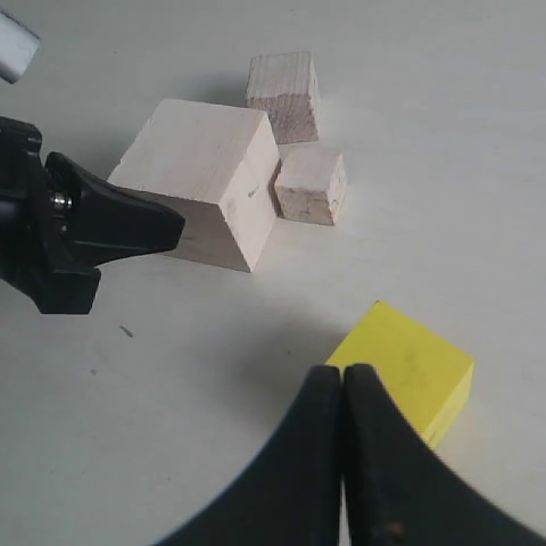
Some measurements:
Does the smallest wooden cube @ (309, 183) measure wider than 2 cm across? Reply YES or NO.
YES
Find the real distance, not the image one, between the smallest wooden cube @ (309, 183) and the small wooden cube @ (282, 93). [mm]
83 mm
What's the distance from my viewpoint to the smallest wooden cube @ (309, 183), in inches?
15.0 in
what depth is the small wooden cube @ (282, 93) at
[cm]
41.9 cm
